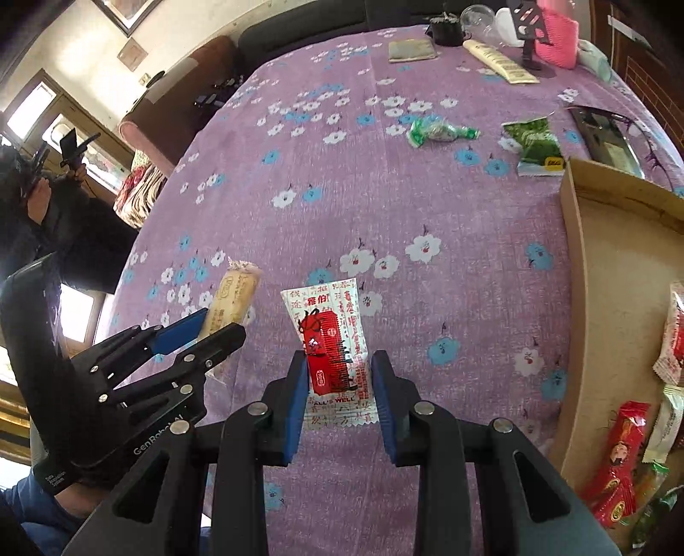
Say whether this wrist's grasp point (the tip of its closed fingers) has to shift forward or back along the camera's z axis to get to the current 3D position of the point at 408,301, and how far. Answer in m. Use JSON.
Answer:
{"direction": "forward", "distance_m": 0.043}

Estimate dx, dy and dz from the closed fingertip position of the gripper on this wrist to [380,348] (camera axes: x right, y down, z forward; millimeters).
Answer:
(25, 2, 38)

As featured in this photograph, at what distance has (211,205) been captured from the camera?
11.84 inches

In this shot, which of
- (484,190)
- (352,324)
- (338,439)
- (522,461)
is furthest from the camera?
(484,190)

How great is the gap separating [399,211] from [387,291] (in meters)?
0.067

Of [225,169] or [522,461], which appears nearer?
[522,461]

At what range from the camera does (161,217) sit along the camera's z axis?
349 mm

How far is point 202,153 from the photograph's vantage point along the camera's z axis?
378 mm

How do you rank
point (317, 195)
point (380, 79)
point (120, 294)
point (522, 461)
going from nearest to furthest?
point (522, 461)
point (317, 195)
point (380, 79)
point (120, 294)

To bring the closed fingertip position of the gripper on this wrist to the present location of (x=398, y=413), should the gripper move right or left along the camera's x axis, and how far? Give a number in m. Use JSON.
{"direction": "right", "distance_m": 0.017}

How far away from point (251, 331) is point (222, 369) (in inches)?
1.84

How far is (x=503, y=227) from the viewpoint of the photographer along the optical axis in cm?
16.4

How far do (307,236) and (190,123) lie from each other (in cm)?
145.1

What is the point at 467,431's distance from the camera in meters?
0.068

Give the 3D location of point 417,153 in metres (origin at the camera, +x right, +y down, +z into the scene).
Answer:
(0.071, -0.127, 0.215)

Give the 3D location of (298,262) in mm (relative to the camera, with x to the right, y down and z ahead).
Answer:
(-35, -22, 216)

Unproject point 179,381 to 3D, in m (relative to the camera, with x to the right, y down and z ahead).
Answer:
(-0.088, 0.050, 0.118)

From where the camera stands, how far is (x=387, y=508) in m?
0.123

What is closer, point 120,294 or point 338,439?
point 338,439

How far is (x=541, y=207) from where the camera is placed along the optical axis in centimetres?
15.6

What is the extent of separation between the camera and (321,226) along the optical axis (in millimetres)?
222

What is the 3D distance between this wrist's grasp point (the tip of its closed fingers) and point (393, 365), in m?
0.047

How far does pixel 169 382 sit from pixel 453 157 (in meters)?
0.271

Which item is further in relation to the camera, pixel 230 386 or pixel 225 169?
pixel 225 169

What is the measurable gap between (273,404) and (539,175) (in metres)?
0.252

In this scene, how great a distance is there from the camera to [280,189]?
0.260 metres

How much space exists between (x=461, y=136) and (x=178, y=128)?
4.820 ft
